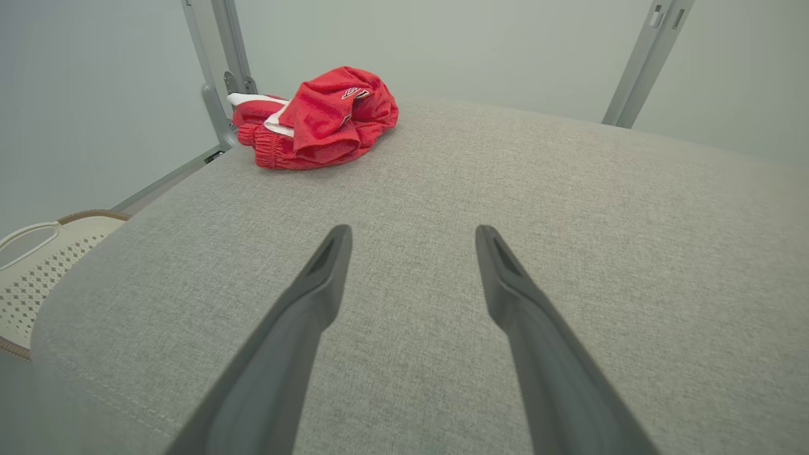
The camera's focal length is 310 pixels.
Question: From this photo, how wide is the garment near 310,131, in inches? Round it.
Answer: Around 3 inches.

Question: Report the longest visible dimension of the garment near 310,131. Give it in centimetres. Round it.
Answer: Around 16 centimetres.

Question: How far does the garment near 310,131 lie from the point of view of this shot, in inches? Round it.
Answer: Around 10 inches.

